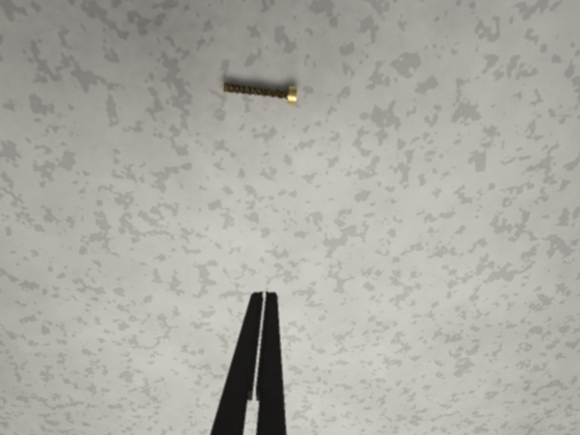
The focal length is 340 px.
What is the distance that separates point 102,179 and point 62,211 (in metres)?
0.04

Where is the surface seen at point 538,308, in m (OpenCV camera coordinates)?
(0.198, 0.073, 0.272)

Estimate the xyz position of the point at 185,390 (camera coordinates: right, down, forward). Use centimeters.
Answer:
(-9.4, 15.6, 30.5)

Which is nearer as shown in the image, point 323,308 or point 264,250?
point 264,250

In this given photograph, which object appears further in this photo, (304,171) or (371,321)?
(371,321)

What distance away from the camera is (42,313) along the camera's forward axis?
255 mm

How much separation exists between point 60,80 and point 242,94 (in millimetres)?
95

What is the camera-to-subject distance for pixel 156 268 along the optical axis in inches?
9.42

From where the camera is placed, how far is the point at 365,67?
0.597 ft

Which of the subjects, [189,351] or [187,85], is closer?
[187,85]

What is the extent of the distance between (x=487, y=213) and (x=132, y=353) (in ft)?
0.95

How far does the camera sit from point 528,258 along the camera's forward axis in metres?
0.25

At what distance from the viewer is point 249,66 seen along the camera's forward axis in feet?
0.59

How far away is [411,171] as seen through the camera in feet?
0.69

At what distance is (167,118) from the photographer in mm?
190

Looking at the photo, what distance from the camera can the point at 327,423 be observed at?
33.7cm

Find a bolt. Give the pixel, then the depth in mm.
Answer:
(263, 92), 179 mm

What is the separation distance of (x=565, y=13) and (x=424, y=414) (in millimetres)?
339
